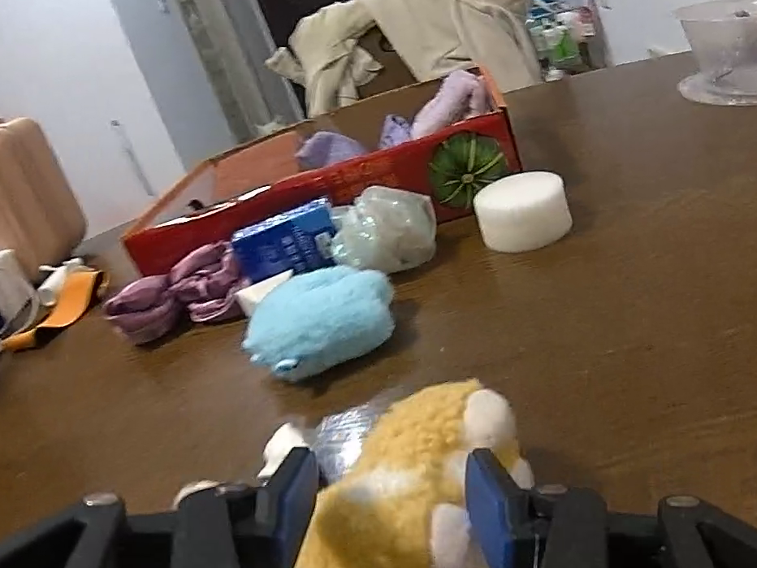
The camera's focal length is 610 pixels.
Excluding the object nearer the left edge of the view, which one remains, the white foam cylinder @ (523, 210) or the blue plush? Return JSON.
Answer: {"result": "the white foam cylinder"}
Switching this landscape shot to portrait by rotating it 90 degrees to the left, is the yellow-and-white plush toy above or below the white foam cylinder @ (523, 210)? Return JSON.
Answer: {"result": "below"}
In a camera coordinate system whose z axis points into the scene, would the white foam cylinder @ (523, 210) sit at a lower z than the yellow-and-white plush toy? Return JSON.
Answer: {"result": "no"}
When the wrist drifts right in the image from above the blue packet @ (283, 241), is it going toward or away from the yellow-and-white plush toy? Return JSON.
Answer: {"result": "toward"}
